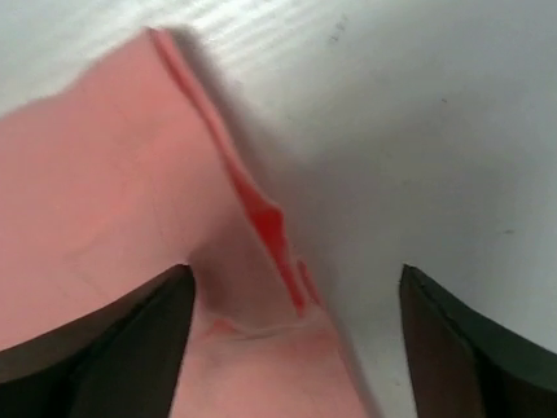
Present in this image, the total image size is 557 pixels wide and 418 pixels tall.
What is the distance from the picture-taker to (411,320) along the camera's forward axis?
0.135 m

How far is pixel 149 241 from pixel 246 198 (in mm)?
40

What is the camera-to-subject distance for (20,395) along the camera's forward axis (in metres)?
0.066

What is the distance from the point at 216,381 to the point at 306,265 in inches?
2.59

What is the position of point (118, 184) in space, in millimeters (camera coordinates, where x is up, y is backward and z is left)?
(8, -182, 56)

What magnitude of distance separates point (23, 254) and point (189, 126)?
0.085m

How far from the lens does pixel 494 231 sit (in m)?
0.176

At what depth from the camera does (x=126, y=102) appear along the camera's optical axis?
0.174 m

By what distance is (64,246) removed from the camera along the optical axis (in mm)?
195

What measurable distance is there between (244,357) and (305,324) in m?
0.030

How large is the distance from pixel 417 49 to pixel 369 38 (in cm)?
1.6

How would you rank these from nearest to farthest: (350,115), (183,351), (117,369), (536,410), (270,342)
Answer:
(536,410) < (117,369) < (183,351) < (350,115) < (270,342)

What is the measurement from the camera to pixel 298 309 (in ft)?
0.623

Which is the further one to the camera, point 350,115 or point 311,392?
point 311,392

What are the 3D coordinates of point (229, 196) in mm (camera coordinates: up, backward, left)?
(4, -177, 16)

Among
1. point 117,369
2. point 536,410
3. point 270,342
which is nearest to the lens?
point 536,410

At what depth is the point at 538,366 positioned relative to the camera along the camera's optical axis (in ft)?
0.244

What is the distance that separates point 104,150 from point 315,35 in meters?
0.082

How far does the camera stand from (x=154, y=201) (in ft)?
0.596

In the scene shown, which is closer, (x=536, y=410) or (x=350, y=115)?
(x=536, y=410)

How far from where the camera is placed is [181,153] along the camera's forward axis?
174 millimetres

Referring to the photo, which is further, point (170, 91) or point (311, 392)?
point (311, 392)

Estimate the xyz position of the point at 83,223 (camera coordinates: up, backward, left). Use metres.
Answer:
(-0.005, -0.190, 0.071)
